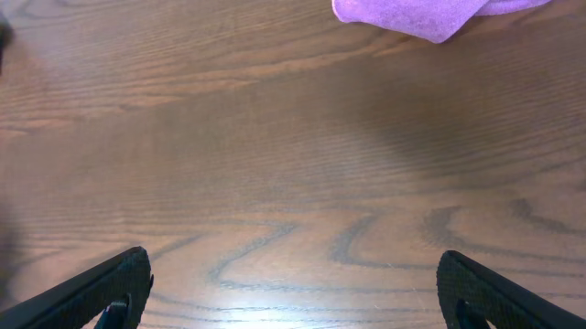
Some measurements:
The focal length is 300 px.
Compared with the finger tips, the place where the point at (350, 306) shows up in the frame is lower.
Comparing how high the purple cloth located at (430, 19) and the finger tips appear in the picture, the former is higher.
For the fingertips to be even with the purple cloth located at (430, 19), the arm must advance 25 cm.
